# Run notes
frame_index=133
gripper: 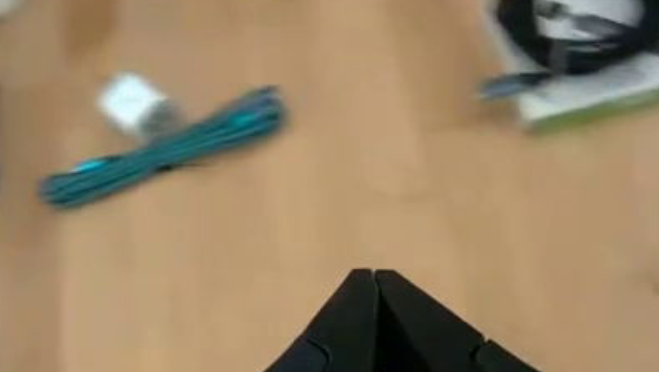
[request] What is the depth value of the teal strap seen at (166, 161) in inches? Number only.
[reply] 13.3
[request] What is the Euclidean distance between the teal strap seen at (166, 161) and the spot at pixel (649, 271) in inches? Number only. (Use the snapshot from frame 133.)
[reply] 10.9
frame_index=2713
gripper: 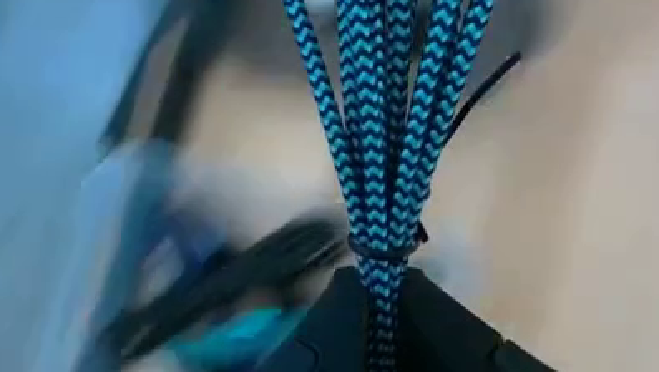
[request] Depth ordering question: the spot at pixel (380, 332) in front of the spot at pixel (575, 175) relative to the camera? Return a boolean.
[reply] True
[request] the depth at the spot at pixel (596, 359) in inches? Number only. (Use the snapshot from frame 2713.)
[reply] 11.4
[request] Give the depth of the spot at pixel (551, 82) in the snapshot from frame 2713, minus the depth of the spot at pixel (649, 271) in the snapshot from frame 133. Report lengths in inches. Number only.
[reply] 1.9
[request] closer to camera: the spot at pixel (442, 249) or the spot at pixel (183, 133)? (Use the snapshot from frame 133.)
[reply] spot at pixel (442, 249)
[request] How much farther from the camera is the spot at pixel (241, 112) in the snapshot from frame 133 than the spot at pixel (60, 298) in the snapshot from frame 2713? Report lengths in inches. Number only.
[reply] 2.1
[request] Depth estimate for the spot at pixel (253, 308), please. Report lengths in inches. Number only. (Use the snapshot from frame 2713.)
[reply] 11.1
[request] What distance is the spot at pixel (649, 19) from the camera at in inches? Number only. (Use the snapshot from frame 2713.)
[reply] 12.5
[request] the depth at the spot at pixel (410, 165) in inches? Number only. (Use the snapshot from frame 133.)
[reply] 12.4
